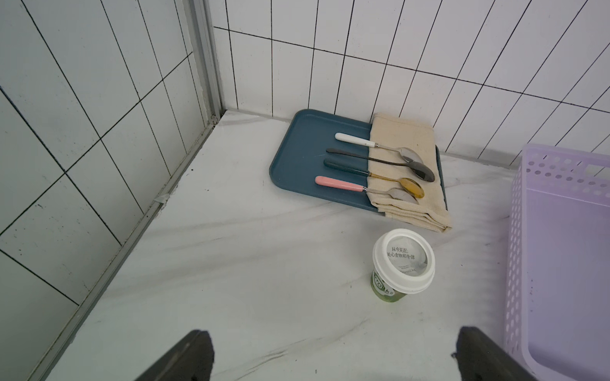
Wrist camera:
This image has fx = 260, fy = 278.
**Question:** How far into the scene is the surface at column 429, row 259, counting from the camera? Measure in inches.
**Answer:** 11.4in.

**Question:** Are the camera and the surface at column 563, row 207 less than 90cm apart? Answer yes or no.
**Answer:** Yes.

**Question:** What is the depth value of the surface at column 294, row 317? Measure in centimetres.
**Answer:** 30.9cm.

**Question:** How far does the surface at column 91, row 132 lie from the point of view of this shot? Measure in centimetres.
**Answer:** 33.0cm.

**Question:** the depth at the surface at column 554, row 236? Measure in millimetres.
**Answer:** 374mm.

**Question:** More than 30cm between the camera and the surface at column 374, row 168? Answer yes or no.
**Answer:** Yes.

